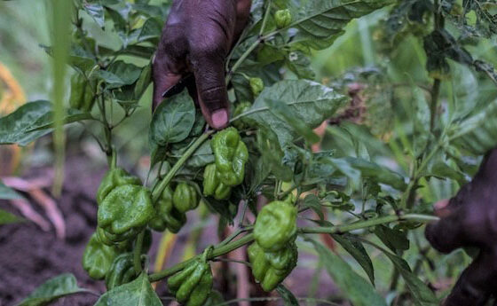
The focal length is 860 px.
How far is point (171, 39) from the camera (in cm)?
74.0
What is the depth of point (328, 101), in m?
0.697
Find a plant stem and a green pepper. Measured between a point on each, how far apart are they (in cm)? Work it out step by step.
Plant stem: at (303, 230), depth ≈ 67.3 cm
Green pepper: at (230, 156), depth ≈ 69.0 cm
Difference across the image ≈ 8.1 cm
Depth difference = 69.0 - 67.3 = 1.7 cm
Total distance = √(difference across the image² + depth difference²) = √(8.1² + 1.7²) = 8.3 cm
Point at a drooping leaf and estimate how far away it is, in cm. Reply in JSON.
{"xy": [296, 106], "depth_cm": 71.2}
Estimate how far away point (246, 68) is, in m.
0.789
